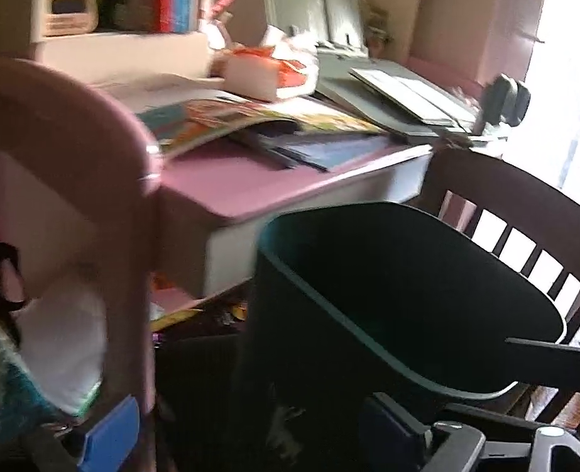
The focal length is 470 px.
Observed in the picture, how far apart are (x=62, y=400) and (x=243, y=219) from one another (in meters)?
0.518

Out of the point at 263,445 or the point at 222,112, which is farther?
the point at 222,112

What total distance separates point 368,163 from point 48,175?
39.4cm

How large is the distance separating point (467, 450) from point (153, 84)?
0.606 m

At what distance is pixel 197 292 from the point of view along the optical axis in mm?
416

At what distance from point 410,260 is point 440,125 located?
0.368 meters

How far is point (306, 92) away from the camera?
683 mm

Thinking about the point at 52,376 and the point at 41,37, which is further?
the point at 52,376

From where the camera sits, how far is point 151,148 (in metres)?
0.378

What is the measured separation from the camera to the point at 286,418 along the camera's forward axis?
0.322m

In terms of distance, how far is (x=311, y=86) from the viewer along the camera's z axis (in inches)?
27.25

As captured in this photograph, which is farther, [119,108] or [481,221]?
[481,221]

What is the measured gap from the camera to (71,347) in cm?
76.3

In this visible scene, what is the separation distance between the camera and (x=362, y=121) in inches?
25.49

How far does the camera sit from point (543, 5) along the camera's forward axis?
1124mm

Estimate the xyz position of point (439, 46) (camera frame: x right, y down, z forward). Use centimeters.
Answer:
(44.9, -57.0, 128.0)

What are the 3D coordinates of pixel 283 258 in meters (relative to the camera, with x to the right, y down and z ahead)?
(-0.005, 0.019, 0.390)

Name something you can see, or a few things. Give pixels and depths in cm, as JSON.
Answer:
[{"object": "pink desk", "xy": [257, 178], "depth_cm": 44.2}]
